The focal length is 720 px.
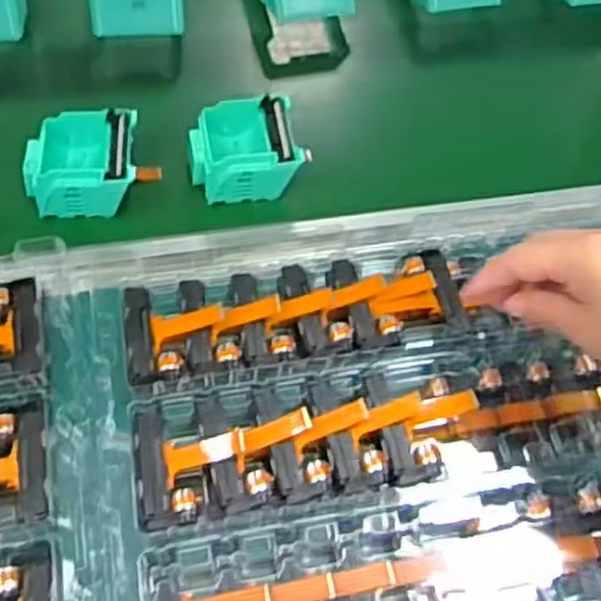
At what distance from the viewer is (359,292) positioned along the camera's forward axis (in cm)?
45.1

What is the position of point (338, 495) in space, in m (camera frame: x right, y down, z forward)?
(0.020, 0.106, 0.389)

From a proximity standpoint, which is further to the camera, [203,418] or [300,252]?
[300,252]

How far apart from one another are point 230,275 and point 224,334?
0.141ft

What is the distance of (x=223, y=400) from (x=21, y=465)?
114mm

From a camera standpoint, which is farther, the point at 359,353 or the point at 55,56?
the point at 55,56

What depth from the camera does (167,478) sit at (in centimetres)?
38.7

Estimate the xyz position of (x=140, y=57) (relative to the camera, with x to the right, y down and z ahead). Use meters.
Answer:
(-0.146, -0.222, 0.651)

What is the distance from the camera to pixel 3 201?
54.6 cm

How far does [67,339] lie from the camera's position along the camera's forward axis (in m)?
0.424

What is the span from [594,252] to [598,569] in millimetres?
179

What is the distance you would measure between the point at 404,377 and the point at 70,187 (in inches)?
10.64

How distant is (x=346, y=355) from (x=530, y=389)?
12.4 cm

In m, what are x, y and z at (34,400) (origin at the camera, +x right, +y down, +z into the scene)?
(-0.150, 0.056, 0.405)

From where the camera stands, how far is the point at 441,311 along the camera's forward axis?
0.455m

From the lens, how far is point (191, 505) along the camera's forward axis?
0.380 m

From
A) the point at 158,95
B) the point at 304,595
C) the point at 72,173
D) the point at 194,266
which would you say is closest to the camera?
the point at 304,595

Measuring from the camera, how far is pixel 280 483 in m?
0.388

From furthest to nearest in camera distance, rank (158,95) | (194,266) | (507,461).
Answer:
(158,95)
(194,266)
(507,461)

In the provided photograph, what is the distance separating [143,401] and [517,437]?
223 mm

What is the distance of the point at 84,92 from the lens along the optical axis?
635mm

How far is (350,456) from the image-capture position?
0.397 m
